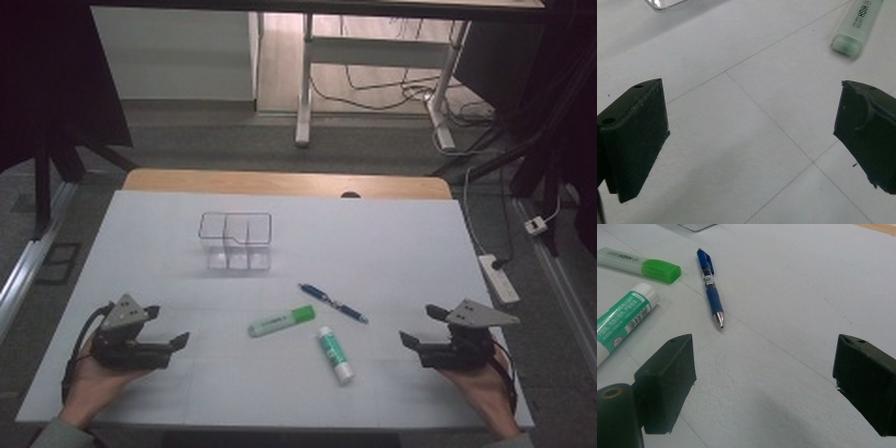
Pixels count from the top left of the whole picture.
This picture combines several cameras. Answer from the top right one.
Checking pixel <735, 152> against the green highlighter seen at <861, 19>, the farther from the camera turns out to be the green highlighter seen at <861, 19>.
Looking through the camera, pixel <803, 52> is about 20 cm away.
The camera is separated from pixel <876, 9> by 22 cm.
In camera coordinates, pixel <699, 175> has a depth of 14 cm.
